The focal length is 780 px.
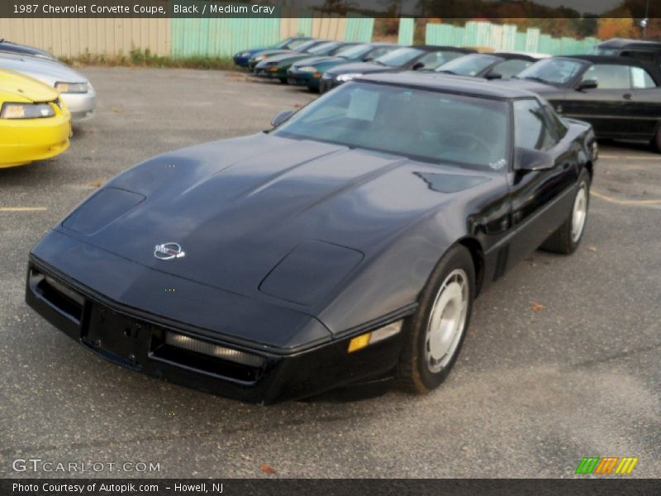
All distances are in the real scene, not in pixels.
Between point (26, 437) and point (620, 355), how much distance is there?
10.2 feet

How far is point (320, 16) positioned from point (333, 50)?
9818 mm

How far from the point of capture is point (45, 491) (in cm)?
278

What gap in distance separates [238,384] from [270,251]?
644 millimetres

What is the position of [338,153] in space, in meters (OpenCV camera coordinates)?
(0.05, -0.56, 4.59)

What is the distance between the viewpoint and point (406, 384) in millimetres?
3557

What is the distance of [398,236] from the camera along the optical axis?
3516 millimetres

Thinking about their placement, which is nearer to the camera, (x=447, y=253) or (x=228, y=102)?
(x=447, y=253)

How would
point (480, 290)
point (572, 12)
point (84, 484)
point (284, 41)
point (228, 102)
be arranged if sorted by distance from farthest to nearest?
point (572, 12), point (284, 41), point (228, 102), point (480, 290), point (84, 484)

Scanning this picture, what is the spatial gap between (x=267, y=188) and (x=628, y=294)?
2.89 meters

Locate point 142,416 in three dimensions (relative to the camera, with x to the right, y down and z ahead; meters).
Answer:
(-0.80, 0.72, 3.32)

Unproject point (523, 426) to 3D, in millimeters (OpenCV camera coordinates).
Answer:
(870, 807, 3521)

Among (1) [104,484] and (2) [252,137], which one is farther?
(2) [252,137]

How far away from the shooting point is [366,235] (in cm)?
351

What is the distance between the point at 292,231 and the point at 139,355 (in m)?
0.88

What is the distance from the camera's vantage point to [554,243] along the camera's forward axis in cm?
614

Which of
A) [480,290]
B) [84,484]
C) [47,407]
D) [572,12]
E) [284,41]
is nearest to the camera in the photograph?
[84,484]

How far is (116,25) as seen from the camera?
24516mm

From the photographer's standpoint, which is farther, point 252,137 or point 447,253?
point 252,137

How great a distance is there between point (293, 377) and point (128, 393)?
91cm

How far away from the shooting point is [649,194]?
8.93 metres

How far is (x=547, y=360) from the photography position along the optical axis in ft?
14.0

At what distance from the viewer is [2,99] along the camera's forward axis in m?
6.72
